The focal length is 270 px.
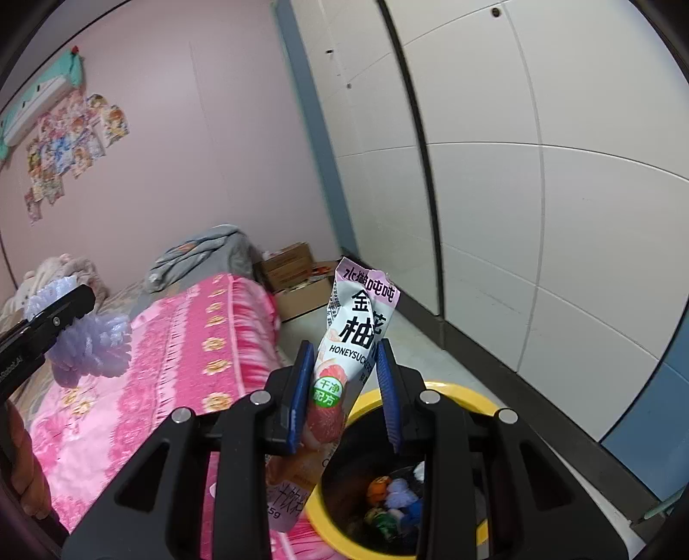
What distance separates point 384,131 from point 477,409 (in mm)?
865

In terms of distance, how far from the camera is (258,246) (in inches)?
68.53

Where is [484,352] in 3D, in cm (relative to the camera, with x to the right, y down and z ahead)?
(46.5, 24.5, 78.3)

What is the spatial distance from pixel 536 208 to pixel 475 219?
202 mm

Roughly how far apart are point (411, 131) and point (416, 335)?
0.891 metres

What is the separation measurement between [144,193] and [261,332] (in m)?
1.490

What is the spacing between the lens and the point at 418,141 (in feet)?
2.241

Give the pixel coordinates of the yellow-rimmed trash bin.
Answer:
(456, 394)

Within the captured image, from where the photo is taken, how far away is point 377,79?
27.24 inches

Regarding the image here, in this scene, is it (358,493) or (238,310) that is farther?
(238,310)

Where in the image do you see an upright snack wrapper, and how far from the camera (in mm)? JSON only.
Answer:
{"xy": [357, 327], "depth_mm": 112}

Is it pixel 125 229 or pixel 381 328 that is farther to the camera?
pixel 125 229

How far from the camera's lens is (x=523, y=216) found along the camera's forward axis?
46.7cm

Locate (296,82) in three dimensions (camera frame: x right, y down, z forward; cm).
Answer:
(-31.8, -126.5, 133.6)

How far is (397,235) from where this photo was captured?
1.060 m

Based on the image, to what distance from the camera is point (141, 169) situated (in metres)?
1.233

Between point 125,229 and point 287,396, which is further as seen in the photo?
point 125,229

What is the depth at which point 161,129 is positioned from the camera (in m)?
1.183

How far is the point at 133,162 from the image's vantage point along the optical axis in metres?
1.183
